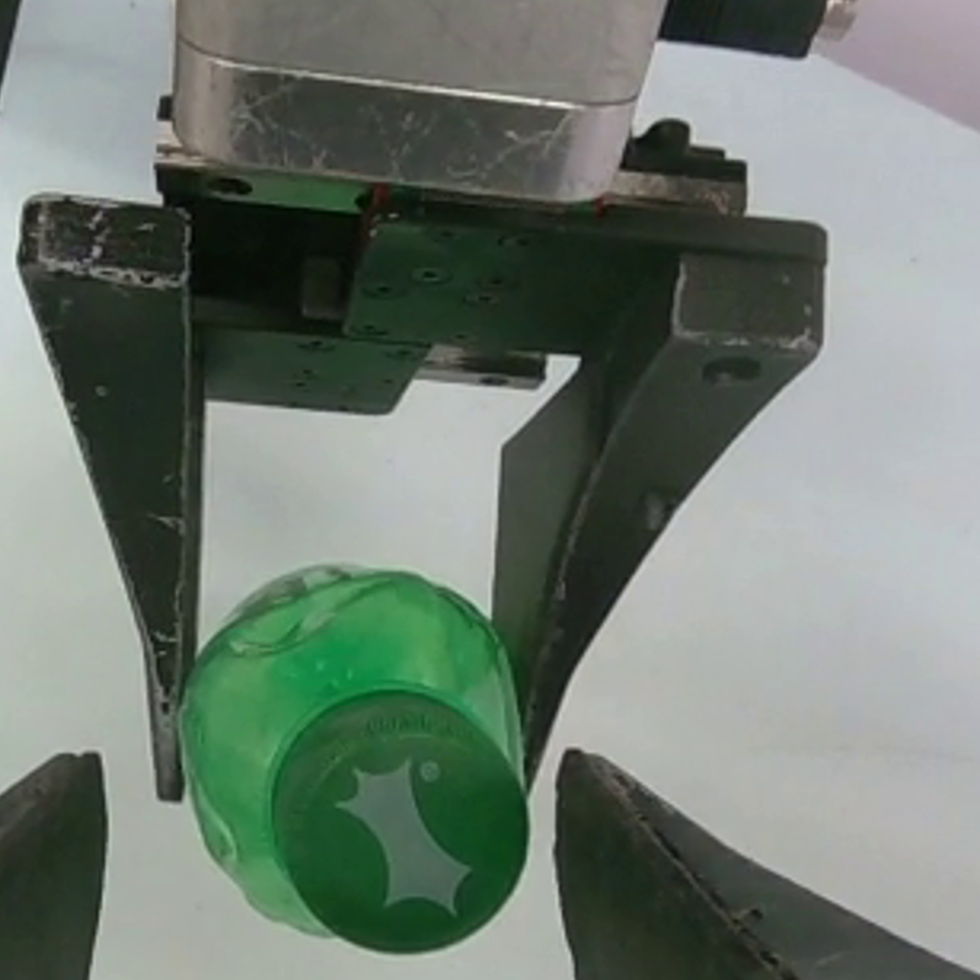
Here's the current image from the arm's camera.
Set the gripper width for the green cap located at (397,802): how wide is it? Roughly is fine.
3 centimeters
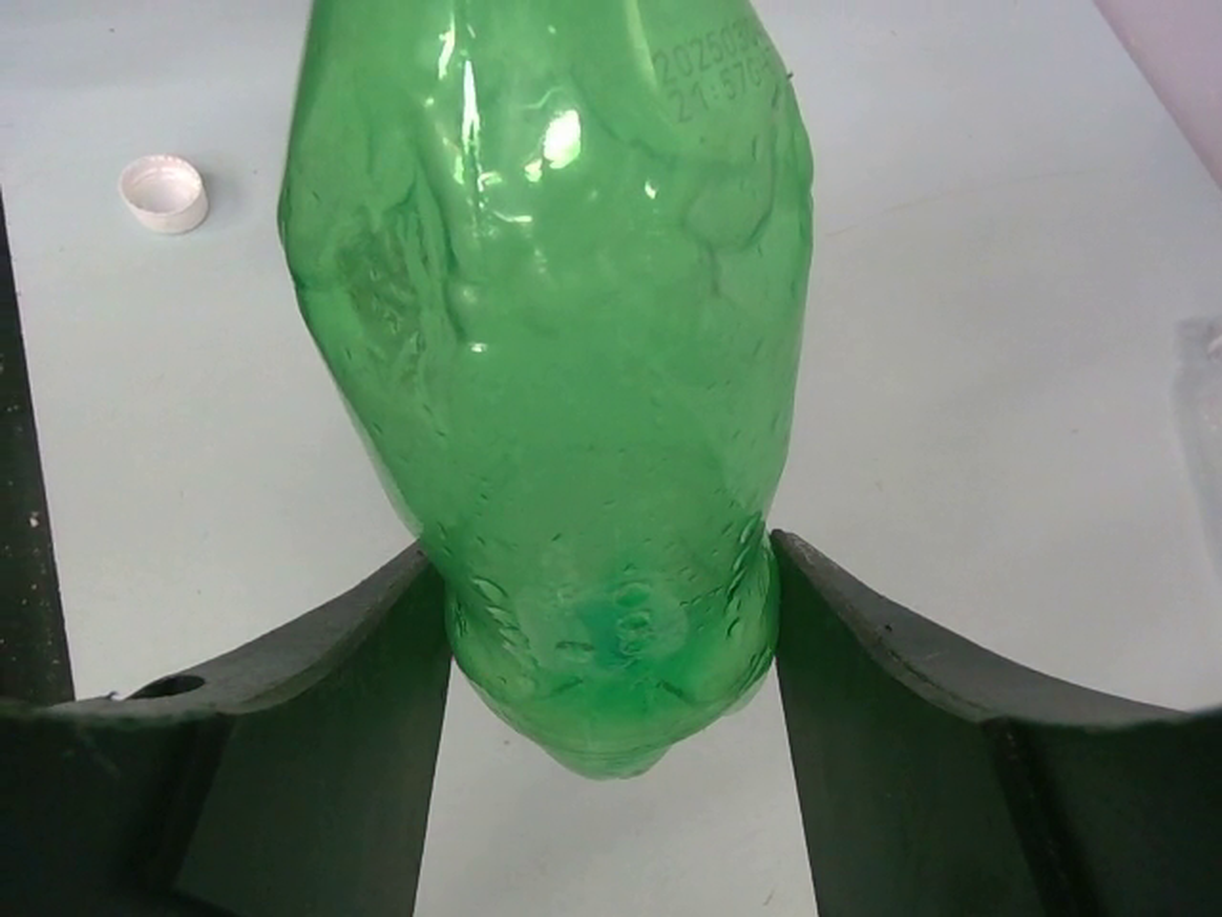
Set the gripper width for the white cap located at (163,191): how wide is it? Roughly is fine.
3 centimeters
